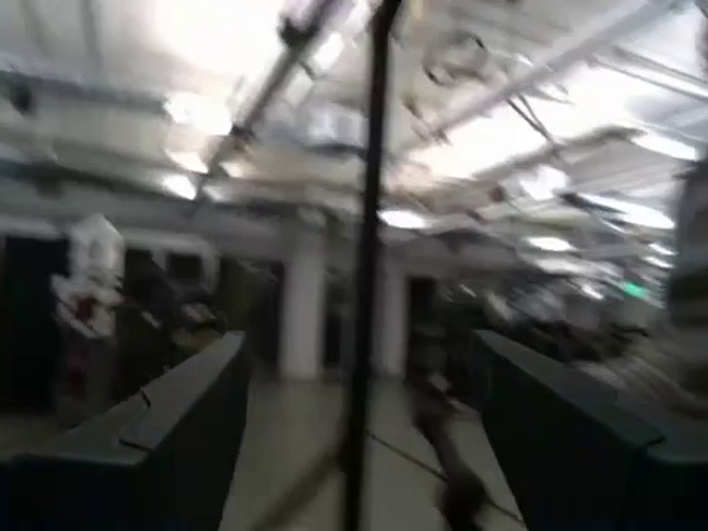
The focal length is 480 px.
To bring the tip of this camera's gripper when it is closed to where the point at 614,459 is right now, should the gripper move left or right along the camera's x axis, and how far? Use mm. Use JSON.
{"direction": "right", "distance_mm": 32}

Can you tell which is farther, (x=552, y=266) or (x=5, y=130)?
(x=552, y=266)

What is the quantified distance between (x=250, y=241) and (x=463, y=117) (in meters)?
2.703

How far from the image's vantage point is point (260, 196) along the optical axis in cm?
521.7

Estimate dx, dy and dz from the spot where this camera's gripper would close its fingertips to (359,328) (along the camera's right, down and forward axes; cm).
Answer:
(0.5, 9.0, 72.9)

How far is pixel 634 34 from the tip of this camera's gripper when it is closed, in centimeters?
368.0

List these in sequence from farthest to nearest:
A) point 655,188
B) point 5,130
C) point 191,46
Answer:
point 655,188, point 5,130, point 191,46

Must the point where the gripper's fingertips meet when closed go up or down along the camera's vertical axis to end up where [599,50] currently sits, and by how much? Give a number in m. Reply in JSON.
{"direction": "up", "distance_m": 1.384}

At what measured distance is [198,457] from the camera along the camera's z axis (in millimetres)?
71

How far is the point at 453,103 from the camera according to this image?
12.334ft

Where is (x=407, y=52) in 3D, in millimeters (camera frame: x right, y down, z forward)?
(363, -1465, 3315)

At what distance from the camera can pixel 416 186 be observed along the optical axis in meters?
4.857

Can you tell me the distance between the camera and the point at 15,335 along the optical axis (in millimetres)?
3606

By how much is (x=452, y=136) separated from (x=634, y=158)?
5.484 ft

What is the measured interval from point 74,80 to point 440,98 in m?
2.903

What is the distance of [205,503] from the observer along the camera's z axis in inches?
2.99

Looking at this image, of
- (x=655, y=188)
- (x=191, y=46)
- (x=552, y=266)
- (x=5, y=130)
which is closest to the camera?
(x=191, y=46)

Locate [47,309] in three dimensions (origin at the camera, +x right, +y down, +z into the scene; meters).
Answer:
(-2.507, 0.355, 3.713)

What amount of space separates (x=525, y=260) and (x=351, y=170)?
236.2 cm

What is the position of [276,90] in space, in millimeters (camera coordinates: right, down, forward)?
(-455, -1016, 2755)

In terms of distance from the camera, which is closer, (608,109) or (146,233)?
(608,109)

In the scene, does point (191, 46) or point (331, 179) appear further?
point (331, 179)

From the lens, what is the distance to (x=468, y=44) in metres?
3.252

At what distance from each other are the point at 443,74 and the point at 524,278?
293.3 centimetres

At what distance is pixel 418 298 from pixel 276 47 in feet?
12.093

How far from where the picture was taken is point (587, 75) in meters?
3.479

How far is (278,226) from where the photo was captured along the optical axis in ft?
17.997
